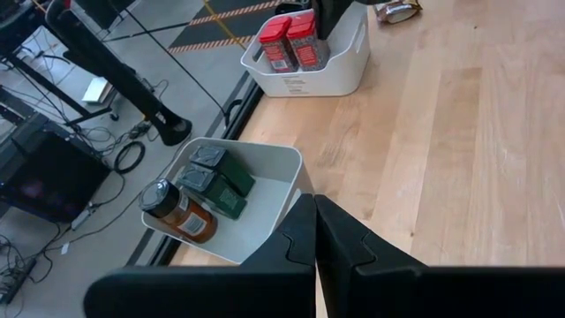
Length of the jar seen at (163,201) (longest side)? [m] 0.109 m
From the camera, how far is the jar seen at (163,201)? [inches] 12.8 in
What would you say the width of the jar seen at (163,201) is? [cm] 3.9 cm
